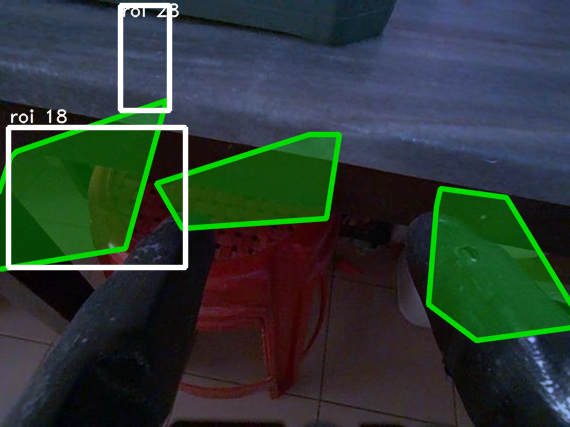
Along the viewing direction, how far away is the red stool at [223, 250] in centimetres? Roughly 37.2 cm from the viewpoint.
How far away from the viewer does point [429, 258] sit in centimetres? 8.6 cm, roughly.
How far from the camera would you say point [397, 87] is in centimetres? 13.6 cm or so.
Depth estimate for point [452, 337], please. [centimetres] It's about 7.4 cm away.
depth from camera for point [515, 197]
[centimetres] It's roughly 12.7 cm from the lens.
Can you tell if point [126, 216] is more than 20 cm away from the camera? yes
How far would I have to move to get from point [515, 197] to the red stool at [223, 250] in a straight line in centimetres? roughly 28.9 cm
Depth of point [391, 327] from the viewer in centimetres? Approximately 82.7 cm.
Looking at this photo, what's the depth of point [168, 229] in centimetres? Its depth is about 8.1 cm.
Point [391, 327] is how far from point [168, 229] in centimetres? My estimate is 82.9 cm.
